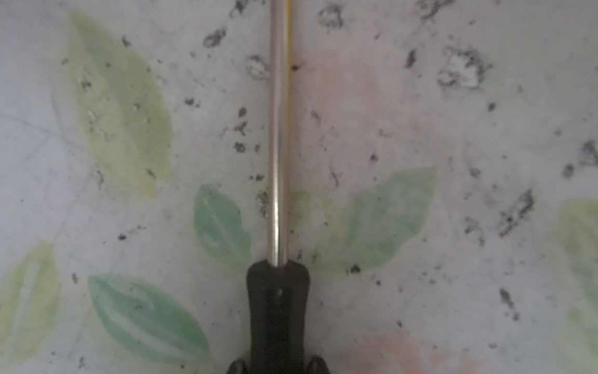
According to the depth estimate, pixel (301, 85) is 8.6 centimetres from the camera.
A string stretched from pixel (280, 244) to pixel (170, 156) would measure 3.5 centimetres.
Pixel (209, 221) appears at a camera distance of 9.1 centimetres.
